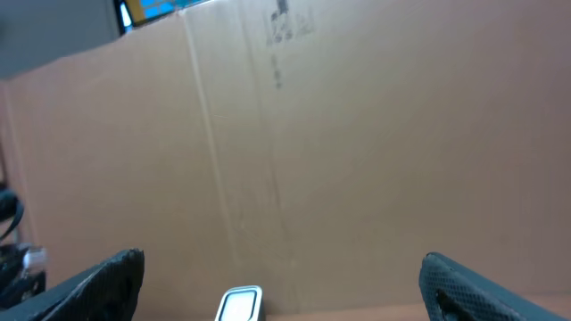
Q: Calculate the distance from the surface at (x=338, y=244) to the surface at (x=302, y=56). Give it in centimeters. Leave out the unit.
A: 42.1
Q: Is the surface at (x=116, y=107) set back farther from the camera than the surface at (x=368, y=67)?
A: yes
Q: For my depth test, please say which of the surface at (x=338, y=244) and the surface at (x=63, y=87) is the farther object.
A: surface at (x=63, y=87)
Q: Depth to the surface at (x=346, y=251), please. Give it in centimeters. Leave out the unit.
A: 63.4
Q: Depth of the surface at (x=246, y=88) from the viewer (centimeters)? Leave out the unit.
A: 67.0
